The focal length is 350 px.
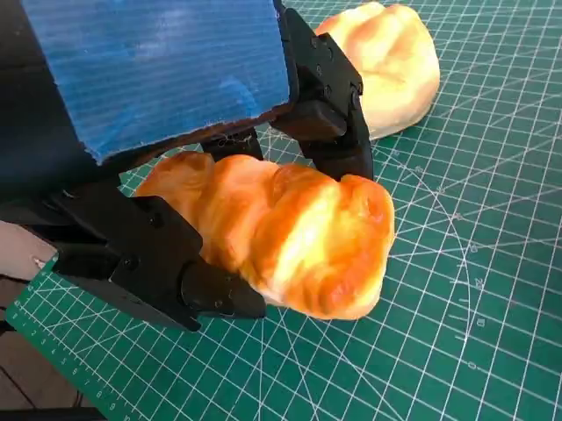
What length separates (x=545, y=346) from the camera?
0.390ft

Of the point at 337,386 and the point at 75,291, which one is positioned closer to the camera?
the point at 337,386

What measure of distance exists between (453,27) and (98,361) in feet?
0.92

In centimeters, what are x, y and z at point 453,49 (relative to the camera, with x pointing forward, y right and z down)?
(21.1, 10.8, -10.1)

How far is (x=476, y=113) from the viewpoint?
18.0 centimetres

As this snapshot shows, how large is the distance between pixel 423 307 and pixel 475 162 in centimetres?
7.8

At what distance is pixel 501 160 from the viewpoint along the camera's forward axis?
16.2cm

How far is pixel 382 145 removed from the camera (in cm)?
18.5

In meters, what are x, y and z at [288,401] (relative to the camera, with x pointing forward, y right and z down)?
(0.130, 0.003, 0.072)

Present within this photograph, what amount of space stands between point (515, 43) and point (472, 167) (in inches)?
3.87

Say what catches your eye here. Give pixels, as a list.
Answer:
- golden twisted bread loaf (281,233)

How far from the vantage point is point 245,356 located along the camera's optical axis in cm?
14.3

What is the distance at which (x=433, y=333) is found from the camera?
0.426 ft

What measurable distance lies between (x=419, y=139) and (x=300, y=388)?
134mm

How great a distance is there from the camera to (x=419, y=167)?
6.75 inches

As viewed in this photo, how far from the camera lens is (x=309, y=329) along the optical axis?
0.14 meters
